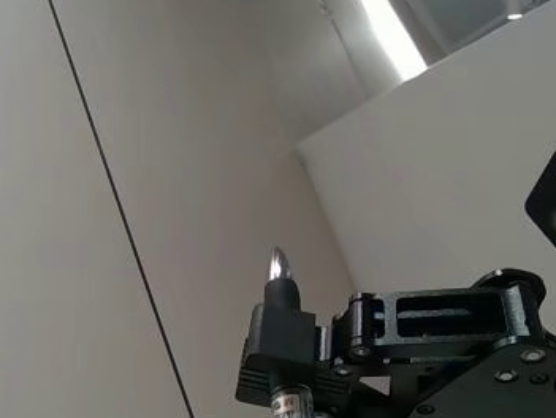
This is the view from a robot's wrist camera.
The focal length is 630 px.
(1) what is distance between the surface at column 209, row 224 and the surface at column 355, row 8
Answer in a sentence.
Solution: The distance is about 41.4 in.
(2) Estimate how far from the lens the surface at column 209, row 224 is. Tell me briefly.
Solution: Depth: 24.9 in.
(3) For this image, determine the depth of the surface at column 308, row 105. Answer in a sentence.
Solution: I'd estimate 39.9 in.
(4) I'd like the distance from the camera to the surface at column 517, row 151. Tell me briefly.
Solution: Around 33.0 in.
